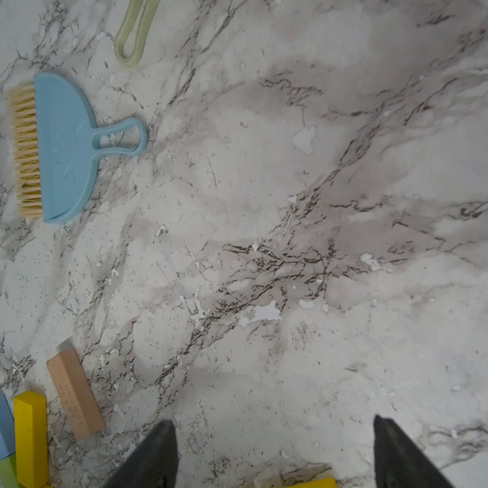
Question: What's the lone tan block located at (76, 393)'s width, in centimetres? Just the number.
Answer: 2.9

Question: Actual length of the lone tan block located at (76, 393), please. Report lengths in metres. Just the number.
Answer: 0.076

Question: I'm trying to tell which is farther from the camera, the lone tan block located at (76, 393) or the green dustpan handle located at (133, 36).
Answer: lone tan block

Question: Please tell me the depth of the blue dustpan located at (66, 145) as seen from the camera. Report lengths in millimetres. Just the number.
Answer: 261

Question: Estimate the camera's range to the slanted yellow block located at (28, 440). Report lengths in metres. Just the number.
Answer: 0.306

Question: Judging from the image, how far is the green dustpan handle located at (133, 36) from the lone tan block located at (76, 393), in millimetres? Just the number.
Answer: 283

